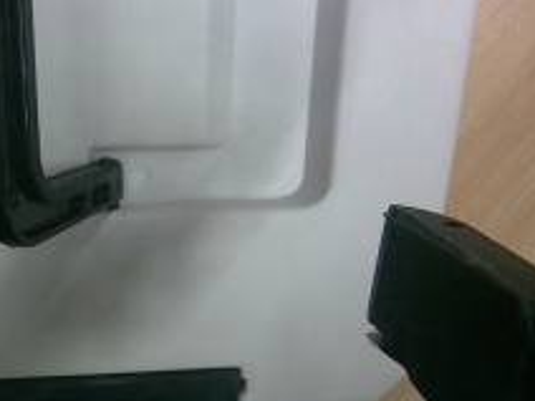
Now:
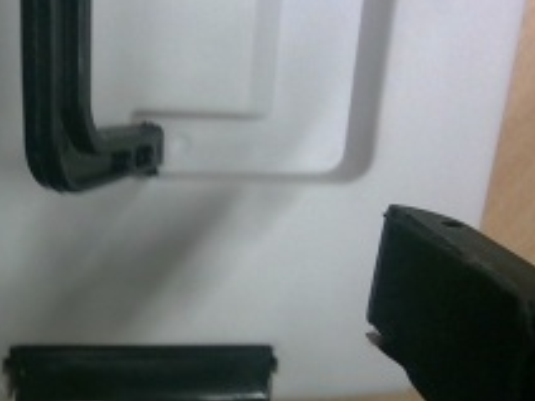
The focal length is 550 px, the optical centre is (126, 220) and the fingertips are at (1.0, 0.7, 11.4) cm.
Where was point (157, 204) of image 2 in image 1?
[121, 236]
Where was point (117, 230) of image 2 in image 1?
[83, 263]
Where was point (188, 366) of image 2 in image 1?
[158, 392]
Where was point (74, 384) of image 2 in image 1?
out of view
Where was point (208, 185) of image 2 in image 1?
[171, 214]
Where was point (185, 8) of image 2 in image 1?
[136, 45]
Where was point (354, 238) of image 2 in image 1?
[317, 259]
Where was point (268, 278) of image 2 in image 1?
[235, 302]
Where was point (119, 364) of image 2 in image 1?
[91, 393]
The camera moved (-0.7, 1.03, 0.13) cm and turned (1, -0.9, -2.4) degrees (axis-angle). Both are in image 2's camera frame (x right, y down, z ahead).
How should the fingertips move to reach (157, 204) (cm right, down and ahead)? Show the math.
Same point in image 1: (121, 236)
Lens distortion: small
With the camera's turn undone = (121, 236) rotated by (-1, 0.9, 2.4) degrees = (129, 246)
Disparity in y = 246 - 204 = 42 px
Pixels from centre = 246 - 220 = 26 px
Depth = (focal length * move down - pixels from centre * move ahead) / disparity = (550 * 1.03 - 26 * 0.13) / 42 = (566.5 - 3.38) / 42 = 563.12 / 42 = 13.4 cm
Right of the camera = (x - centre x) * depth / focal length = (157 - 126) * 13.4 / 550 = 0.8 cm
Down from the camera = (y - centre y) * depth / focal length = (204 - 220) * 13.4 / 550 = -0.4 cm
From the fingertips = (right, down, depth) - fingertips = (0.8, -0.4, 13.4) - (1.0, 0.7, 11.4) = (-0.2, -1.1, 2.0) cm
Between the fingers? no
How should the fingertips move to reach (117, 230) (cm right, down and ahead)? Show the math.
Same point in image 1: (83, 263)
Lens distortion: small
With the camera's turn undone = (83, 263) rotated by (-1, 0.9, 2.4) degrees = (90, 271)
Disparity in y = 271 - 230 = 41 px
Pixels from centre = 271 - 220 = 51 px
Depth = (focal length * move down - pixels from centre * move ahead) / disparity = (550 * 1.03 - 51 * 0.13) / 41 = (566.5 - 6.63) / 41 = 559.87 / 41 = 13.7 cm
Right of the camera = (x - centre x) * depth / focal length = (117 - 126) * 13.7 / 550 = -0.2 cm
Down from the camera = (y - centre y) * depth / focal length = (230 - 220) * 13.7 / 550 = 0.2 cm
From the fingertips = (right, down, depth) - fingertips = (-0.2, 0.2, 13.7) - (1.0, 0.7, 11.4) = (-1.2, -0.5, 2.3) cm
Between the fingers? no
